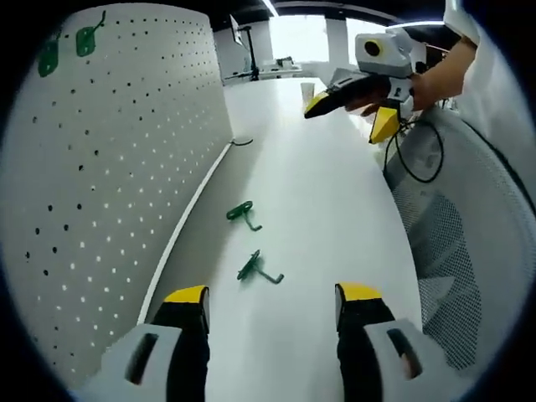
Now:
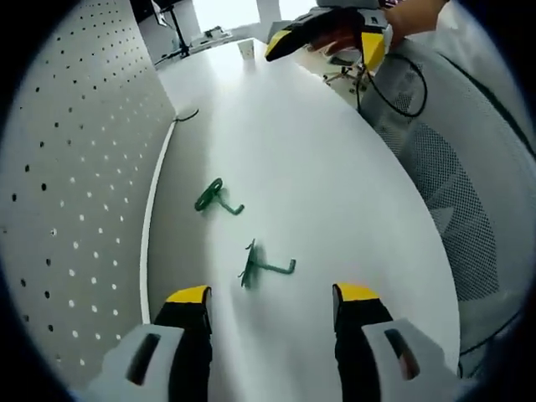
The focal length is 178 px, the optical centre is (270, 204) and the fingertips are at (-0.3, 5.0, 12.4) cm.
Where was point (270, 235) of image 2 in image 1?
[274, 251]
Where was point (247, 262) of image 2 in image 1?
[248, 264]
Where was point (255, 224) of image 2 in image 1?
[266, 241]
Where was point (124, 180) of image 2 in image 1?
[169, 188]
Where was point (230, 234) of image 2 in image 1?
[245, 243]
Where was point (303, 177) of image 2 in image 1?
[315, 217]
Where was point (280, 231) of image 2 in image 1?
[282, 251]
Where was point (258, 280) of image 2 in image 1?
[251, 282]
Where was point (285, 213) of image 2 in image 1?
[290, 240]
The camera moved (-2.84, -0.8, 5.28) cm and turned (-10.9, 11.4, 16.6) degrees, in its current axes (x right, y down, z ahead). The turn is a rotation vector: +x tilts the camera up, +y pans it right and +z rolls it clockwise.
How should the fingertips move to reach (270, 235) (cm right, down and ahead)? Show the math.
In image 1: (274, 251)
Lens distortion: small
With the camera's turn undone = (274, 251) rotated by (10.9, -11.4, -16.6) degrees = (247, 219)
Parallax in x = 247 - 270 = -23 px
Pixels from centre = 247 - 270 = -23 px
Depth = (focal length · move right - pixels from centre · move ahead) / parallax = (178 · (-2.84) - (-23) · 5.28) / (-23) = (-505.52 - (-121.44)) / (-23) = -384.08 / (-23) = 16.7 cm
Right of the camera = (x - centre x) · depth / focal length = (270 - 270) · 16.7 / 178 = 0.0 cm
Down from the camera = (y - centre y) · depth / focal length = (235 - 204) · 16.7 / 178 = 2.9 cm
Offset = (right, down, depth) - fingertips = (0.0, 2.9, 16.7) - (-0.3, 5.0, 12.4) = (0.3, -2.1, 4.3) cm
Between the fingers? no
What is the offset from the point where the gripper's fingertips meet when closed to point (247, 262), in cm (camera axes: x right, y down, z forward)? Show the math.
In image 1: (248, 264)
Lens distortion: too large to triangulate
Depth by eye ≈ 15.5 cm
Right of the camera ≈ -2.1 cm
Down from the camera ≈ 5.3 cm
Offset = (right, down, depth) - fingertips = (-2.1, 5.3, 15.5) - (-0.3, 5.0, 12.4) = (-1.8, 0.3, 3.1) cm
Between the fingers? no
